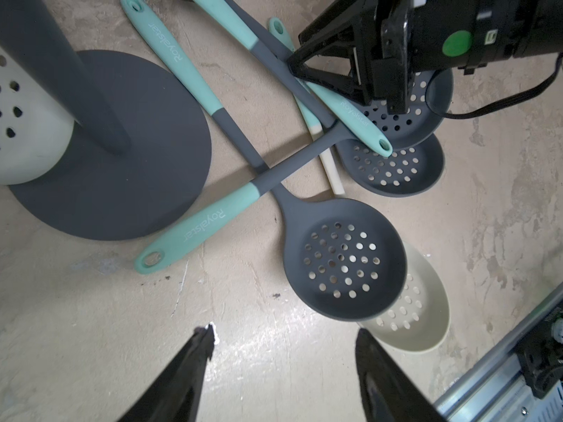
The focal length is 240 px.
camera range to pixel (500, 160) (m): 0.348
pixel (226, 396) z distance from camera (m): 0.196
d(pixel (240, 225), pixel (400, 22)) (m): 0.177
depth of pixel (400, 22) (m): 0.144
